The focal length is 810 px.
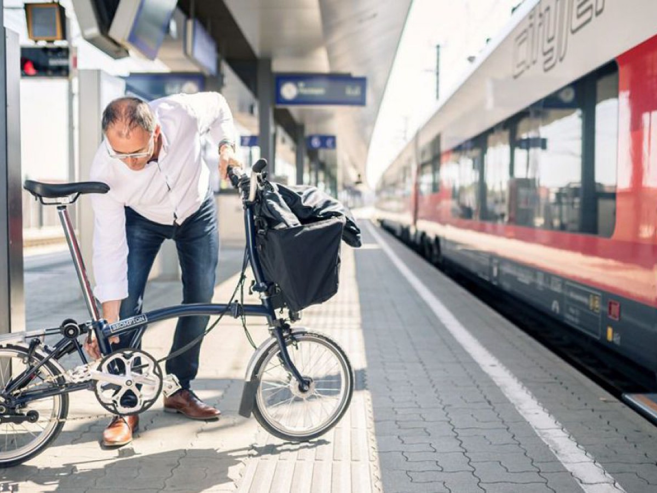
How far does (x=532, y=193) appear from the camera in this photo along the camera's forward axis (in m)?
7.56

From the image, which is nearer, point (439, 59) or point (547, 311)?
point (547, 311)

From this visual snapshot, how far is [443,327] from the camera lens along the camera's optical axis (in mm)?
7850

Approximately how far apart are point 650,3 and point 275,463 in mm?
3396

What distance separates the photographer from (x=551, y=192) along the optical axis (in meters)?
6.91

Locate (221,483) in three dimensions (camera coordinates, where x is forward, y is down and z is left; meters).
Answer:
(3.42, 0.99, 0.45)

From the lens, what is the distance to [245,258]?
12.7 ft

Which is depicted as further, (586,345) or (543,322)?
(543,322)

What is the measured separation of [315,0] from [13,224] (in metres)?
8.87

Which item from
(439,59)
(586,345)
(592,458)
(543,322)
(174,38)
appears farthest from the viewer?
(439,59)

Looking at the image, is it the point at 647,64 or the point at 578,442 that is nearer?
the point at 578,442

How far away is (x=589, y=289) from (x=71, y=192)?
379 cm

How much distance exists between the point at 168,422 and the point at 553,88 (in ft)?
14.2

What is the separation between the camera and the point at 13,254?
4.65 metres

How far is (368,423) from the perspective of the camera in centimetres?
436

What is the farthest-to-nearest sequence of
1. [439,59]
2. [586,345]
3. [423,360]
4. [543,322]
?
[439,59], [543,322], [586,345], [423,360]

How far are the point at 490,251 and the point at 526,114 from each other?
2361 mm

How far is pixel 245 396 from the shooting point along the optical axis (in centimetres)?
378

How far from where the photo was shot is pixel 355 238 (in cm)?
385

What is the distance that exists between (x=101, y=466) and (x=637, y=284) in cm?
322

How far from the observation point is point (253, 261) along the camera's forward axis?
12.6 feet

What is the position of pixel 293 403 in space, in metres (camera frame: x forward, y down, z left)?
(3.93, 0.76, 0.17)

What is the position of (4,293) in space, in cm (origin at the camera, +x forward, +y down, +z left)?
(459, 26, 180)
